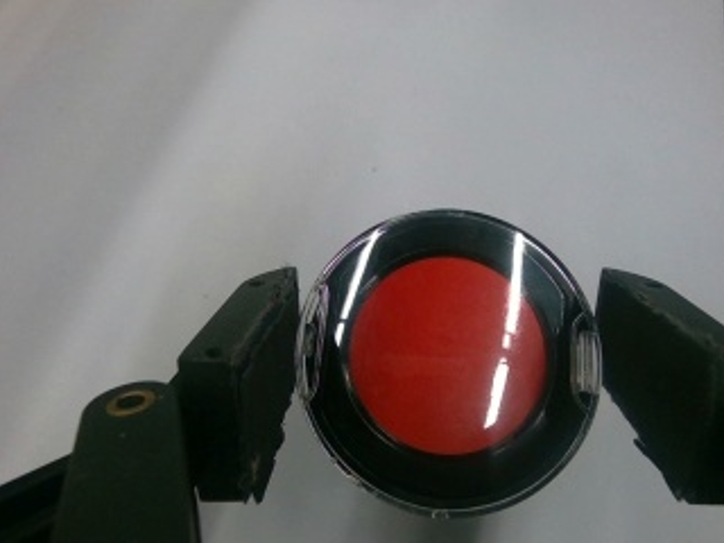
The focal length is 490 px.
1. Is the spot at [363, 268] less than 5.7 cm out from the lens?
no
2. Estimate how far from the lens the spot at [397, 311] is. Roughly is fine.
8 cm
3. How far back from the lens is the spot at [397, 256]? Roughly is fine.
9 cm
